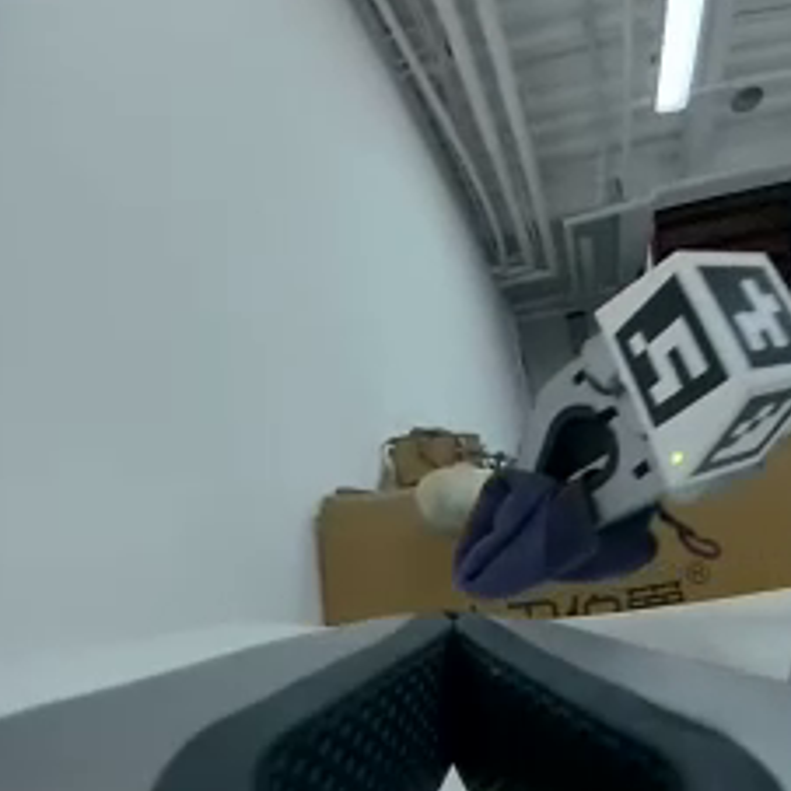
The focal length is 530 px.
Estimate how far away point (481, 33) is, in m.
1.919
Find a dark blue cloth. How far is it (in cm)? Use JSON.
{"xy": [533, 533], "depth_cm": 29.0}
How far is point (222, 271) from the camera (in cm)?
75.1
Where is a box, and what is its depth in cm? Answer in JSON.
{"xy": [775, 526], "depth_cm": 63.8}
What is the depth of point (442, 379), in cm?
180.6
